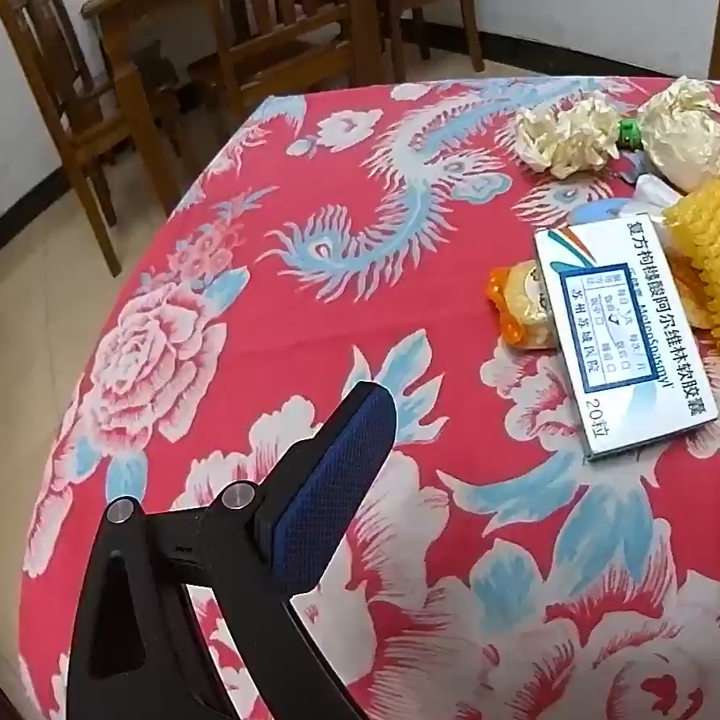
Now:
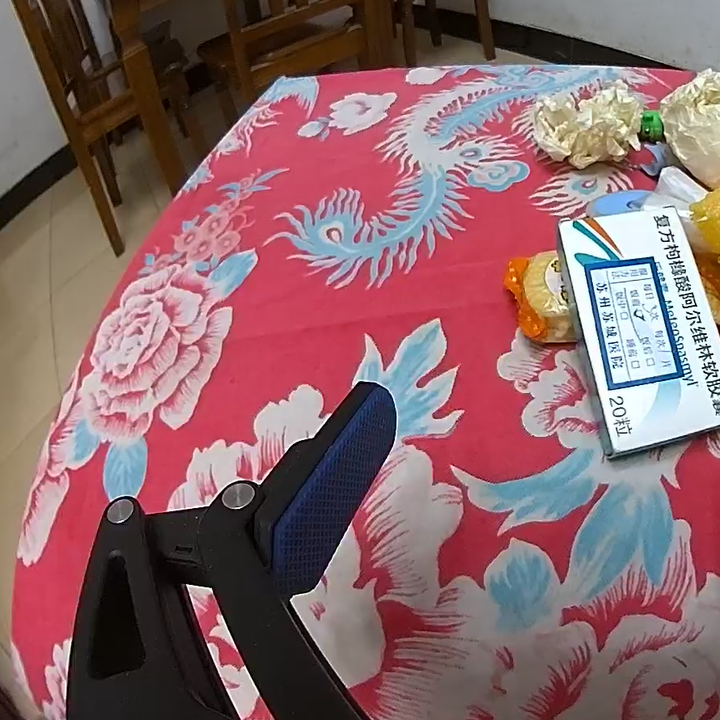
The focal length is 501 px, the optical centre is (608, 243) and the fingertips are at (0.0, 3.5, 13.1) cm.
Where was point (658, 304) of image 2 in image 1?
[632, 309]
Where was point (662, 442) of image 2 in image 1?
[640, 442]
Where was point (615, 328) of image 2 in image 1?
[590, 333]
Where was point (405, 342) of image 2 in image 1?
[392, 353]
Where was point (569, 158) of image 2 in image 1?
[549, 169]
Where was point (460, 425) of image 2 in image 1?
[445, 430]
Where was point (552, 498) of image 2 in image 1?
[535, 500]
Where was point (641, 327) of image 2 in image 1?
[616, 331]
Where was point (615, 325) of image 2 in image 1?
[590, 330]
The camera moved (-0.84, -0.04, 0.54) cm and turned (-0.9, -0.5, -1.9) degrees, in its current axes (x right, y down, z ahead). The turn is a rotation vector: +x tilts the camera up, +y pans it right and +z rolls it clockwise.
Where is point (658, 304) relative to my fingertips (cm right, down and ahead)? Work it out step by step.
Same point in image 1: (632, 309)
Lens distortion: small
Without the rotation = (632, 309) rotated by (0.9, 0.5, 1.9) degrees = (634, 302)
Parallax in x = 634 − 658 = -24 px
Pixels from centre = 634 − 608 = 26 px
Depth = (focal length × move right − pixels from centre × move ahead) / parallax = (501 × (-0.84) − 26 × 0.54) / (-24) = (-420.84 − 14.04) / (-24) = -434.88 / (-24) = 18.1 cm
Right of the camera = (x − centre x) × depth / focal length = (658 − 608) × 18.1 / 501 = 1.8 cm
Down from the camera = (y − centre y) × depth / focal length = (304 − 243) × 18.1 / 501 = 2.2 cm
From the fingertips = (right, down, depth) − fingertips = (1.8, 2.2, 18.1) − (0.0, 3.5, 13.1) = (1.8, -1.3, 5.0) cm
Between the fingers? no
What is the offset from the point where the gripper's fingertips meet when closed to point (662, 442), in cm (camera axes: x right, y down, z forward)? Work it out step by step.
Same point in image 1: (640, 442)
Lens distortion: too large to triangulate
Depth ≈ 16.2 cm
Right of the camera ≈ 1.9 cm
Down from the camera ≈ 6.8 cm
From the fingertips = (right, down, depth) − fingertips = (1.9, 6.8, 16.2) − (0.0, 3.5, 13.1) = (1.9, 3.3, 3.1) cm
Between the fingers? no
